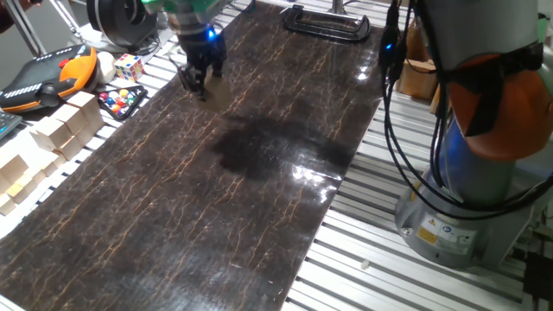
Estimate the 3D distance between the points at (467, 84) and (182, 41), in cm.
52.4
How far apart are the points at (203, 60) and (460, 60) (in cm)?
50.3
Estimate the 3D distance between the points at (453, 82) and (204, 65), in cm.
49.7
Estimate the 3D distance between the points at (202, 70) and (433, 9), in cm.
47.9
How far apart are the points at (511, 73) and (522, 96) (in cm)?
3.0
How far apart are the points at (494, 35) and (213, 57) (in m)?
0.55
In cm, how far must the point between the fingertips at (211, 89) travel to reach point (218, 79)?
3.3
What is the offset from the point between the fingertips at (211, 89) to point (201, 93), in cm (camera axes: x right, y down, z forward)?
-1.4, 1.6, -4.1
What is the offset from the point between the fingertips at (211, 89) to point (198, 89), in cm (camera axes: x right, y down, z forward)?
-1.8, 0.9, -5.6
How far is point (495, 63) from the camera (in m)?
0.47
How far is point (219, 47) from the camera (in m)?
0.87
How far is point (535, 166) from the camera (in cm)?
51.1
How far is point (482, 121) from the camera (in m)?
0.50
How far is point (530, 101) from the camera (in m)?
0.47
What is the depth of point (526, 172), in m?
0.52
